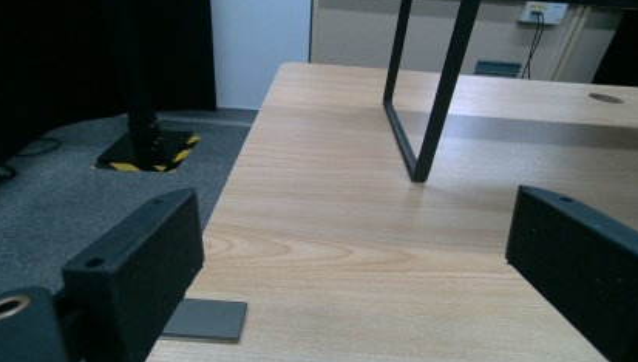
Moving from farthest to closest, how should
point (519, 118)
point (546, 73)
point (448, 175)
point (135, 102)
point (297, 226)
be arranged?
point (546, 73)
point (135, 102)
point (519, 118)
point (448, 175)
point (297, 226)

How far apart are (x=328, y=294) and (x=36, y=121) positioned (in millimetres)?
1661

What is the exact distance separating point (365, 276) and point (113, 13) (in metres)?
1.374

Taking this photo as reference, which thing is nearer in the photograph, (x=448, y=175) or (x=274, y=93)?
(x=448, y=175)

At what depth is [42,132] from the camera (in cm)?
138.5

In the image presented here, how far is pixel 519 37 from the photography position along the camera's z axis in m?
1.537

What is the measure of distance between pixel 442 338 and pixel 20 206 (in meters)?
1.401

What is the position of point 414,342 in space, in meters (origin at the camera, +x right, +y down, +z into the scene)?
(0.046, 0.077, 0.160)

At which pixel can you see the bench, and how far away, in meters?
(331,218), 0.234 meters

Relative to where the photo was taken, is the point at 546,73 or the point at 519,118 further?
the point at 546,73

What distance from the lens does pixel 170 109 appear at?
1565mm

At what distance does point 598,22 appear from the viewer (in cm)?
149.2

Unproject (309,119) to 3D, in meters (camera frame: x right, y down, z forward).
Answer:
(-0.010, -0.069, 0.380)

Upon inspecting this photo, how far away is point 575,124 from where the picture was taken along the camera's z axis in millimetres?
432

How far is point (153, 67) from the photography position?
144.3 cm

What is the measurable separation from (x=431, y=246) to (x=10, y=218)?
133.2 centimetres

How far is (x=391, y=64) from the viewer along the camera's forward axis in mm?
418

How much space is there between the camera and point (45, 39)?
4.208ft
